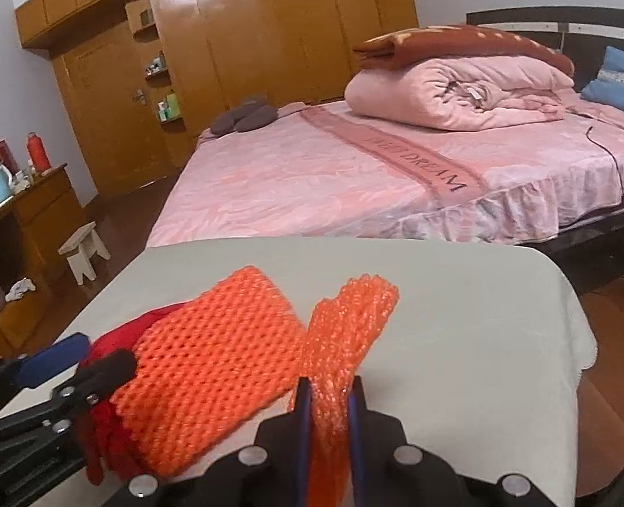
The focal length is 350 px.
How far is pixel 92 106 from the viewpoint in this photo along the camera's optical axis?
2986 millimetres

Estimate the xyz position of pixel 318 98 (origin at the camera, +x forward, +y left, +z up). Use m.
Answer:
(3.036, -0.049, 1.438)

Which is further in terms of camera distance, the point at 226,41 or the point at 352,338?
the point at 226,41

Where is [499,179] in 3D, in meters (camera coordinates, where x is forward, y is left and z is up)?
(0.677, -0.400, 0.174)

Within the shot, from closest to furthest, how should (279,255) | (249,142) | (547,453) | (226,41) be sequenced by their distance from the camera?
1. (547,453)
2. (279,255)
3. (249,142)
4. (226,41)

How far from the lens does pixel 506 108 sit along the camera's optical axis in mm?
931

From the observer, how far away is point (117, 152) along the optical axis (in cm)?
328.7

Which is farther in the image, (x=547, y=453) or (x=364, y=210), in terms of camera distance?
(x=364, y=210)

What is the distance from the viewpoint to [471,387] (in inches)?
8.14

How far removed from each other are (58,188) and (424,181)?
239.5cm

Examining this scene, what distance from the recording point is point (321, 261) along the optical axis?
0.38 meters

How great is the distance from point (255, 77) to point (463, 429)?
3.20 m

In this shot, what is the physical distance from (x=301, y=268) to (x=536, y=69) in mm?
1110

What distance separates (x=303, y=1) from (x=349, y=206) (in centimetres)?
289.7

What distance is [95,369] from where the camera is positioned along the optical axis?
143 millimetres

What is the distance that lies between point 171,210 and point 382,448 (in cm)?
86.7

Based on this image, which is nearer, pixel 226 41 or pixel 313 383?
pixel 313 383

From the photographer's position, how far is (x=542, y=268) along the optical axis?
294mm

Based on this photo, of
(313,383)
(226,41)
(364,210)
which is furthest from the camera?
(226,41)

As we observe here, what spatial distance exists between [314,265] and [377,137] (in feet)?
2.43

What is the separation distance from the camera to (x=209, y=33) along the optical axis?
2.54m

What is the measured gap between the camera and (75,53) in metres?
2.65

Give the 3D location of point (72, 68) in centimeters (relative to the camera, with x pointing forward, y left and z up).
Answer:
(271.5, 253.2, 207.9)
